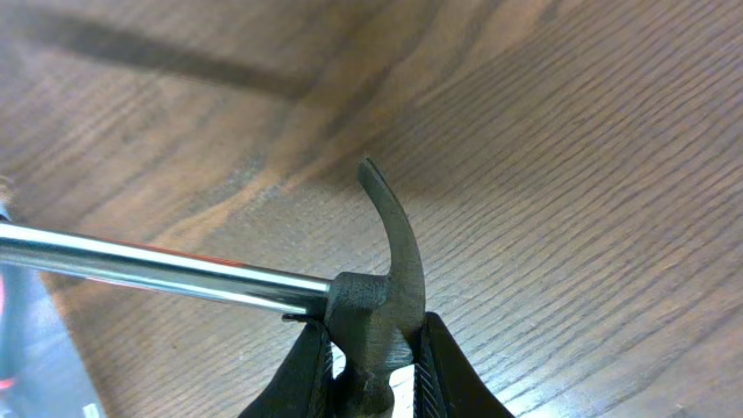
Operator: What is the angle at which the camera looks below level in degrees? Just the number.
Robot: 84
